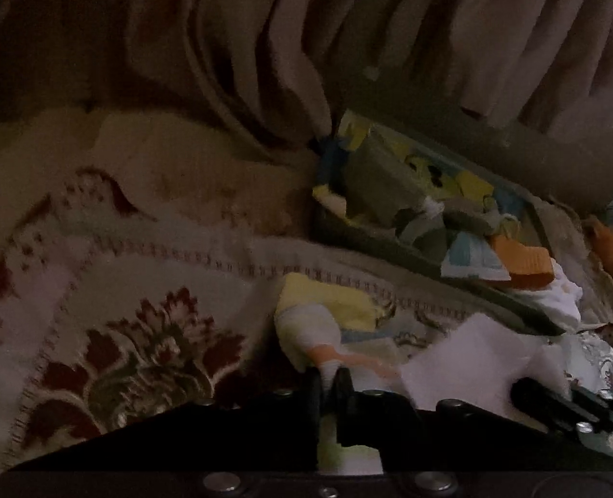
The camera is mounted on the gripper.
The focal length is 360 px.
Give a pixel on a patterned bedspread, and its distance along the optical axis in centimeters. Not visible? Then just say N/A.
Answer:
<130, 335>, 20 cm
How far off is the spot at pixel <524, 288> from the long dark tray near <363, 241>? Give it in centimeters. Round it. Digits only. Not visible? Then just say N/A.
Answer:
20
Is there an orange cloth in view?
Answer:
Yes
